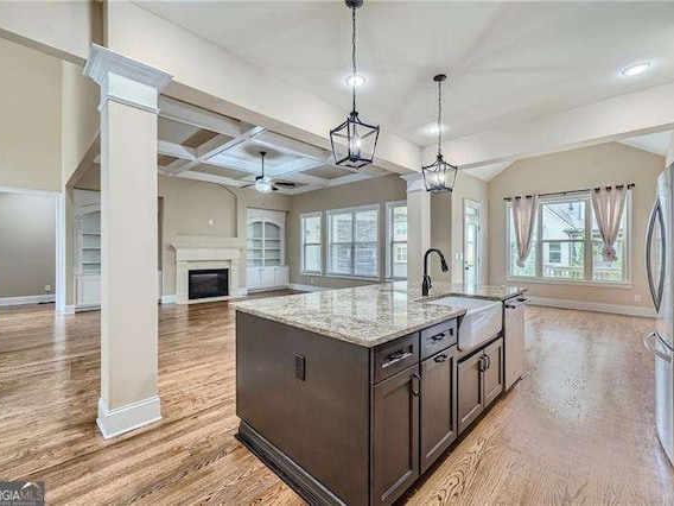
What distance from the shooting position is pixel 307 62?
3.10 metres

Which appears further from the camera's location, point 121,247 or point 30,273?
point 30,273

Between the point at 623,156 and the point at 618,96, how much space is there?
308 cm

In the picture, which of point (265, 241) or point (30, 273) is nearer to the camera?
point (30, 273)

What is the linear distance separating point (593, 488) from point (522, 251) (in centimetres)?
611

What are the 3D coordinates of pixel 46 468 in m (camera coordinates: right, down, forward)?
(-1.65, 1.23, 1.96)

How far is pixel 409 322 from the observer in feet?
5.47

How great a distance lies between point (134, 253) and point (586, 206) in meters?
7.60

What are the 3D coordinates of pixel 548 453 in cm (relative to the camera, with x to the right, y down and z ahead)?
(132, 125, 201)

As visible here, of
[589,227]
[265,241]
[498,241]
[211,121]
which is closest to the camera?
[211,121]

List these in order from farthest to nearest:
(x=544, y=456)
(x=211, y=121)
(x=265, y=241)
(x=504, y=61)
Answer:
(x=265, y=241), (x=211, y=121), (x=504, y=61), (x=544, y=456)

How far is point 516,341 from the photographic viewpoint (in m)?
2.89

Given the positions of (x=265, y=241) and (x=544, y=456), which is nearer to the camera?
(x=544, y=456)

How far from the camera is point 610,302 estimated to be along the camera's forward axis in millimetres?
6103

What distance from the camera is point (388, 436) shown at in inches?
58.7

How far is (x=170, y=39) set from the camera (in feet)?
8.47

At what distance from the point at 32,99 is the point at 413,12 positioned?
7436mm

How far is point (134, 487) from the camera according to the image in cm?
180

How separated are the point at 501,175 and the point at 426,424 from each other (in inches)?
279

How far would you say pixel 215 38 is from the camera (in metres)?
2.76

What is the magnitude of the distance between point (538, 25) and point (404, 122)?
206 centimetres

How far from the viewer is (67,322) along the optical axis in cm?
575

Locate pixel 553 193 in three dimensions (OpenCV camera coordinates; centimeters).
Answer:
(452, -125, 671)
